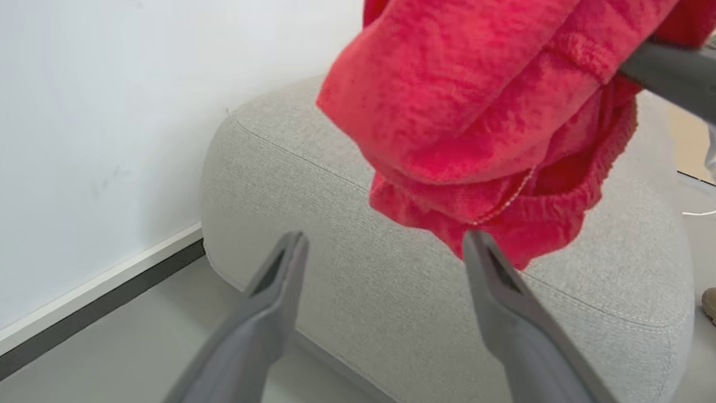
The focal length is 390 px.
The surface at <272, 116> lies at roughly 448mm from the camera.
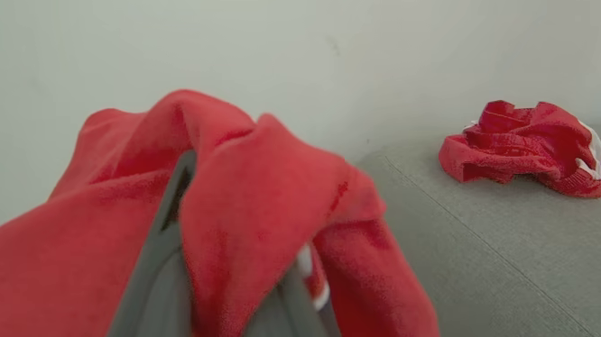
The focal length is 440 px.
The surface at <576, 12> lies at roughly 927mm from the camera.
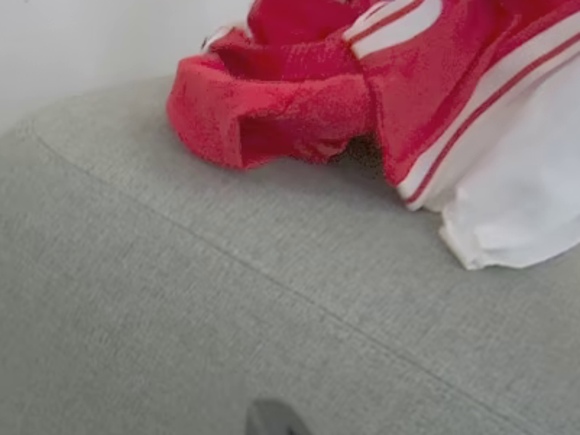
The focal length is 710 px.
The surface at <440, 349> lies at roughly 312mm from the camera.
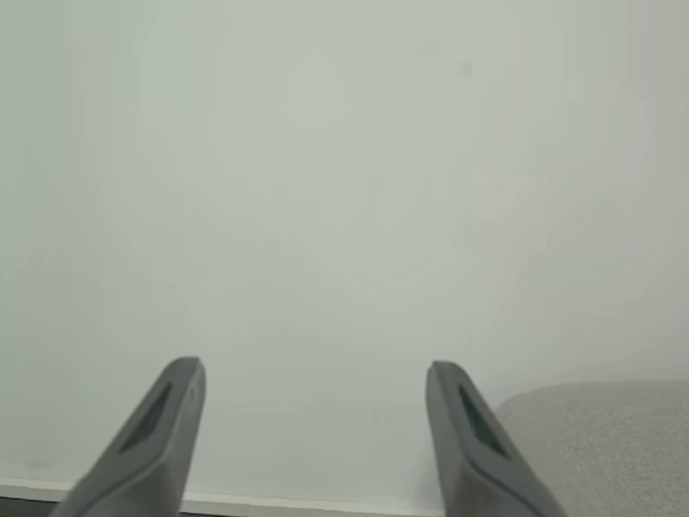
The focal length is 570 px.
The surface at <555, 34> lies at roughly 548mm from the camera.
